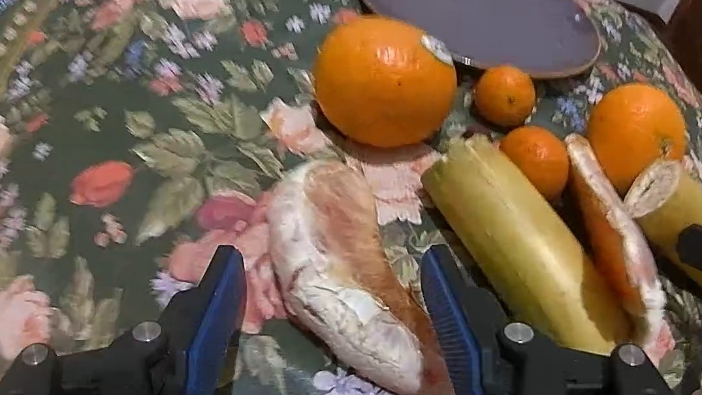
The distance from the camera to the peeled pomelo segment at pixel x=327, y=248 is 0.11 meters.
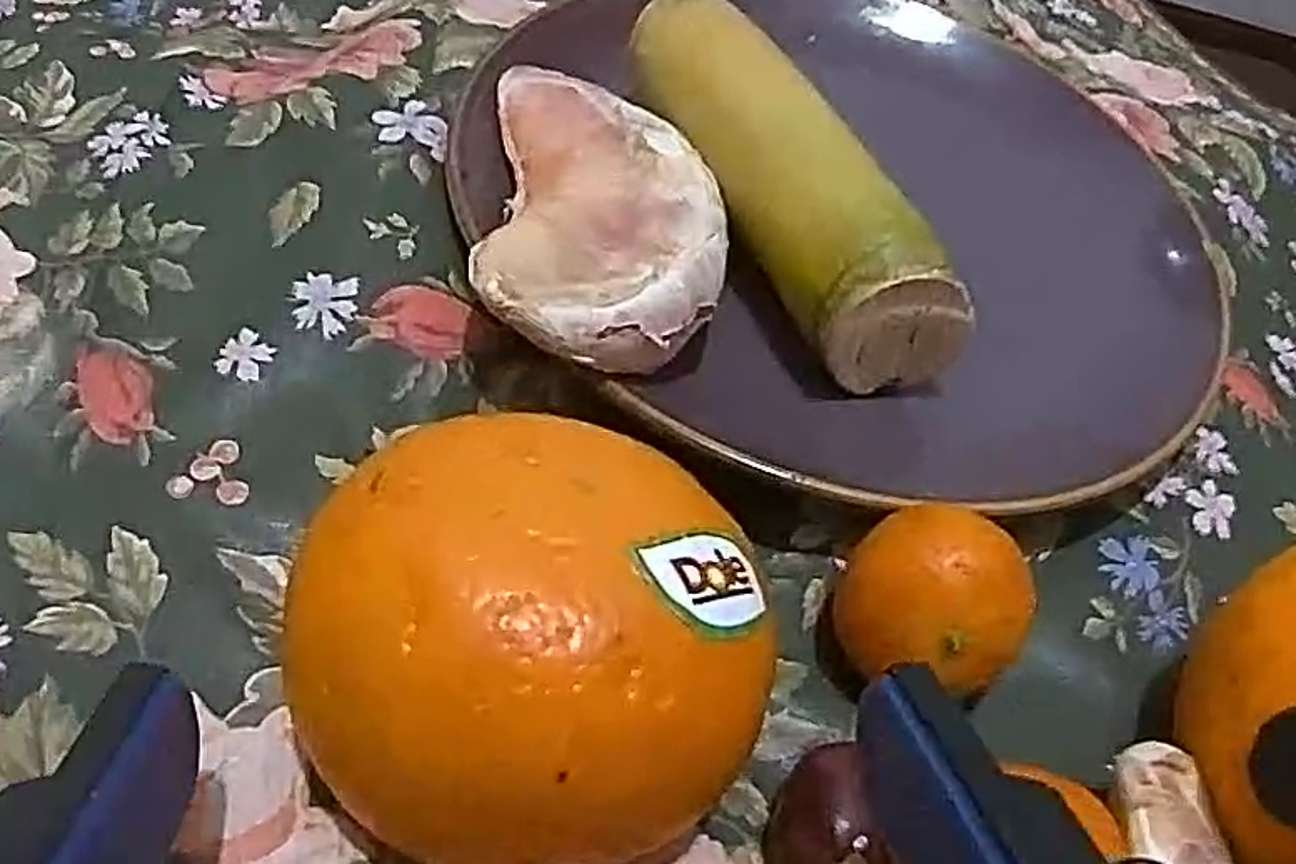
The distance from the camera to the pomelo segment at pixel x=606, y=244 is 0.19 meters.
